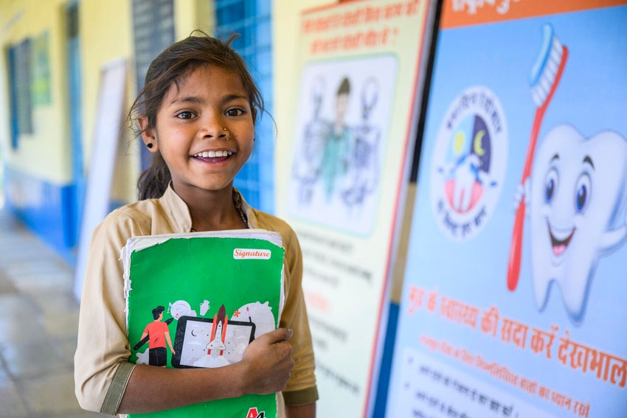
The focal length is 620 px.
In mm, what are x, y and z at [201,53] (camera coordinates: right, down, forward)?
(-191, -265, 1049)

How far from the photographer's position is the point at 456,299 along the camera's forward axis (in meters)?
1.78

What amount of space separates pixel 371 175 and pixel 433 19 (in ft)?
1.82

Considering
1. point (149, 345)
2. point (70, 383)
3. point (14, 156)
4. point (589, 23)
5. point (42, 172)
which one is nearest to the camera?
point (149, 345)

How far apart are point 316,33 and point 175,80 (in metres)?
1.57

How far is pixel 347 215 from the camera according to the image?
2.25 meters

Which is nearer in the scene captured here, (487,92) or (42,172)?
(487,92)

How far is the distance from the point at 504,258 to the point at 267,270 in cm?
84

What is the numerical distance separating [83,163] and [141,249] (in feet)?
21.3

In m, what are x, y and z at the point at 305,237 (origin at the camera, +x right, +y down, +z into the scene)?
(-0.03, 0.11, 2.48)

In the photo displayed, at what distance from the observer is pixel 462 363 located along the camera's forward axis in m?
1.76

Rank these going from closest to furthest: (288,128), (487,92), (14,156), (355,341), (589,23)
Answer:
(589,23)
(487,92)
(355,341)
(288,128)
(14,156)

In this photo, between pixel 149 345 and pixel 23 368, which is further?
pixel 23 368

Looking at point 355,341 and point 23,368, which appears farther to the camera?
point 23,368

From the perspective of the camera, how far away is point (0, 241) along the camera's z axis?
8367 millimetres

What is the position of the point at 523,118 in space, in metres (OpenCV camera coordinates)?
(0.55, -0.24, 1.62)

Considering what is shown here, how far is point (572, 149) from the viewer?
1.48 metres

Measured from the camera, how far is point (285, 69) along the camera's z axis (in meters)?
3.01

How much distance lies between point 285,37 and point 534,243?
1.84 meters

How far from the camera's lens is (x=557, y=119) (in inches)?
59.8

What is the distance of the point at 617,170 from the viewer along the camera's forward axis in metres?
1.37

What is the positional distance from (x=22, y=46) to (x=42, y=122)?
6.16 feet

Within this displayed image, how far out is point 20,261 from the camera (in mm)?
7004
